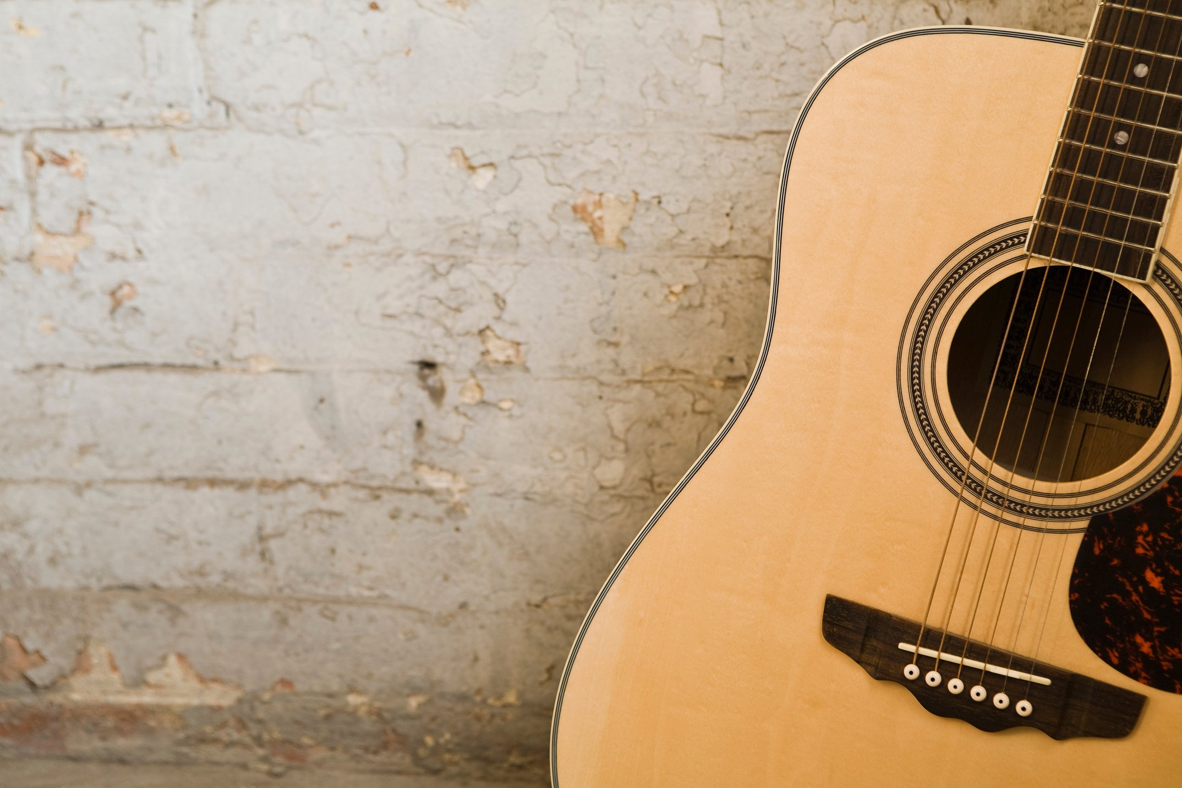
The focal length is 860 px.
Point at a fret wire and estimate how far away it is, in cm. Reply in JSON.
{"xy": [1096, 236], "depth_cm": 36.6}
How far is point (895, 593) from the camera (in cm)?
38.5
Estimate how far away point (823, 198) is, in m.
0.388
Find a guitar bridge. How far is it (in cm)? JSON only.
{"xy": [985, 674], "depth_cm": 37.2}
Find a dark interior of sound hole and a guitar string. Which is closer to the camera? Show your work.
Dark interior of sound hole: pixel (1071, 379), depth: about 42.8 cm
Guitar string: pixel (968, 467), depth: about 38.1 cm
Compare the depths: 38.1 < 42.8
Closer to the camera: guitar string
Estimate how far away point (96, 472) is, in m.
0.567
